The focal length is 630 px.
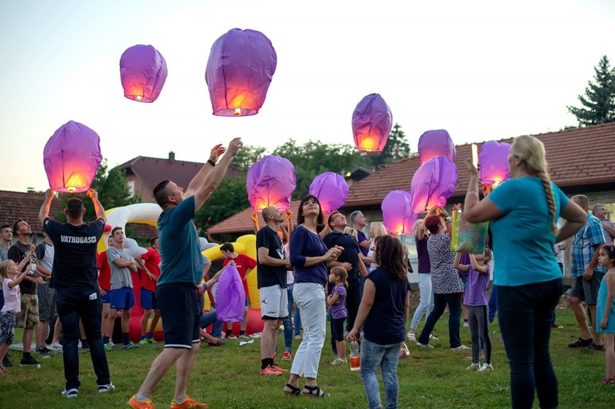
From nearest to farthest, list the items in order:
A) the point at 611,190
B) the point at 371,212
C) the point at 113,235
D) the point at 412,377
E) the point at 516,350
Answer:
the point at 516,350 < the point at 412,377 < the point at 113,235 < the point at 611,190 < the point at 371,212

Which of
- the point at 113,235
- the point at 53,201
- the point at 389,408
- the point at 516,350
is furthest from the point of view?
the point at 53,201

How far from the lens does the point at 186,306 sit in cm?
513

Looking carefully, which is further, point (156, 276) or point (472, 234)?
point (156, 276)

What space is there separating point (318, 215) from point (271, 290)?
1.08 meters

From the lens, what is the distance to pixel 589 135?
2016cm

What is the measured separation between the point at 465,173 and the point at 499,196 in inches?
740

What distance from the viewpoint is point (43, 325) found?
9547mm

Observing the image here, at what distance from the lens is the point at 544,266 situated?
377 centimetres

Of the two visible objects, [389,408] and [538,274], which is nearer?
[538,274]

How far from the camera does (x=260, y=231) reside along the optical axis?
6957 millimetres

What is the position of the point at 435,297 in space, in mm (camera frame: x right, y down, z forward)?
(1796, 1308, 8812)

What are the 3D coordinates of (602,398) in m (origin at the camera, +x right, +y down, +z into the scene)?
(2.56, 1.69, 5.45)

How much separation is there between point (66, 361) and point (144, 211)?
29.4 feet

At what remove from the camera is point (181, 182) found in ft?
169

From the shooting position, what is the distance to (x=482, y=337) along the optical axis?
7344mm

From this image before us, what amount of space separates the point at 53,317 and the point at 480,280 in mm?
7084

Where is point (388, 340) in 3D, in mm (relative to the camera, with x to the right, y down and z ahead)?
(624, 1049, 4832)

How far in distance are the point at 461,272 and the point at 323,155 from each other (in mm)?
53632

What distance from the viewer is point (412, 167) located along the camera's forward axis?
2452 cm

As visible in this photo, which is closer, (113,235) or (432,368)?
(432,368)

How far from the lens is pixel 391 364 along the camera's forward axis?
4.89m

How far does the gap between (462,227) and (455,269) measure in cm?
420
